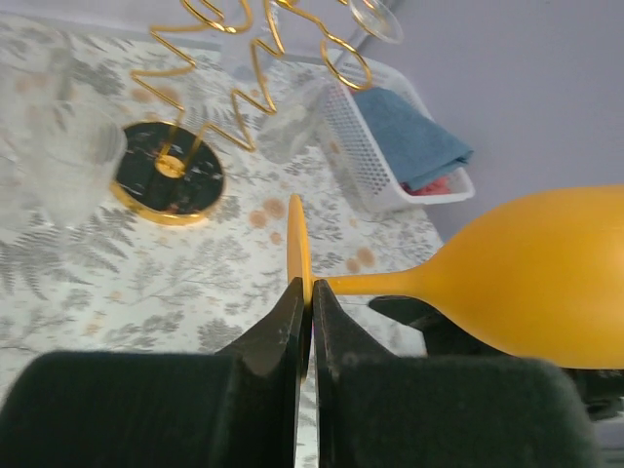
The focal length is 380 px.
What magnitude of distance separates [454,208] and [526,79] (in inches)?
11.18

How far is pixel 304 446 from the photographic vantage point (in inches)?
17.51

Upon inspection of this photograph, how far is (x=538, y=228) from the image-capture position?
0.141 meters

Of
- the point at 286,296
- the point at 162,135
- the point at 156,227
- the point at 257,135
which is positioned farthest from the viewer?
the point at 257,135

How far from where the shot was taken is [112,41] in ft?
1.876

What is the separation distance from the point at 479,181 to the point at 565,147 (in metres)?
0.166

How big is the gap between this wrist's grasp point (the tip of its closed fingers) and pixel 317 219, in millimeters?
488

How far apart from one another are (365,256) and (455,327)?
12.75 inches

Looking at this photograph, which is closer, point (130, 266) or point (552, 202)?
point (552, 202)

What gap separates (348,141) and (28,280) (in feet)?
1.749

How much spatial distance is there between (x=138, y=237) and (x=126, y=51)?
324 mm

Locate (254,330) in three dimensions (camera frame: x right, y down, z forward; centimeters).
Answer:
(-1.5, 2.2, 9.4)

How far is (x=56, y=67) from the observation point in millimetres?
497

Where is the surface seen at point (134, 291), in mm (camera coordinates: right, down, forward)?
(-201, 58, 420)

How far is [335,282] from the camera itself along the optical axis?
154 mm

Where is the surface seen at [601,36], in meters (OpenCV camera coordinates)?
(0.467, -0.330, 0.612)

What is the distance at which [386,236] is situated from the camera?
71.9 cm

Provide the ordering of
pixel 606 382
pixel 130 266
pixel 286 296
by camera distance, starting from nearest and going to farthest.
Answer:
1. pixel 286 296
2. pixel 606 382
3. pixel 130 266

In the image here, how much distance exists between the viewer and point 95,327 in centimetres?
38.3

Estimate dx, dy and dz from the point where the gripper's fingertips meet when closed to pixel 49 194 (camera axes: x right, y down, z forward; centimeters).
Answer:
(-19.0, -5.1, 12.5)

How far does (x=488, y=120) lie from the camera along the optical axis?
2.499ft

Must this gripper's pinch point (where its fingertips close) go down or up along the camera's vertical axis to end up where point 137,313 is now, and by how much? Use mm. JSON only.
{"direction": "down", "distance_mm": 63}

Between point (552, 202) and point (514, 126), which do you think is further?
point (514, 126)

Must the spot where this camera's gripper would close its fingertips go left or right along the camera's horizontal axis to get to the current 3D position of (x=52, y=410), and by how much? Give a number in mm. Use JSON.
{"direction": "left", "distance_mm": 18}

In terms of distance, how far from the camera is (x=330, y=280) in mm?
155

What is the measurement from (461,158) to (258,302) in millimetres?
501

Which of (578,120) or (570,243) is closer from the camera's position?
(570,243)
